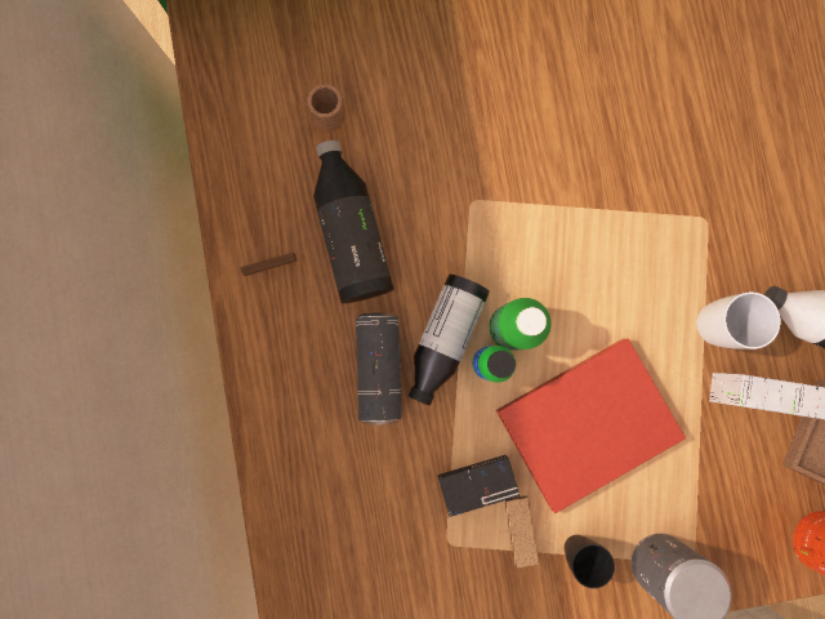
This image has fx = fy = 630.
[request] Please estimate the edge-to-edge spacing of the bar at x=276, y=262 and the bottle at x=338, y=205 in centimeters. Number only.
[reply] 4.6
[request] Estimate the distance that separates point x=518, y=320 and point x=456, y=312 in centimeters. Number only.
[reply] 9.8
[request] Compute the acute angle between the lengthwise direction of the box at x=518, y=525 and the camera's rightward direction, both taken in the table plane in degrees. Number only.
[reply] 81
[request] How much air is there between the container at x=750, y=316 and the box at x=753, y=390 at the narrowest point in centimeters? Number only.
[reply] 3.1
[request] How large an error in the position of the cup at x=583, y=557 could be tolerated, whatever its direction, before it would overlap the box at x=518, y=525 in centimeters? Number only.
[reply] 3.3
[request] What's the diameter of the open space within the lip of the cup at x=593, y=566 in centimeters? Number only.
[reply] 4.7
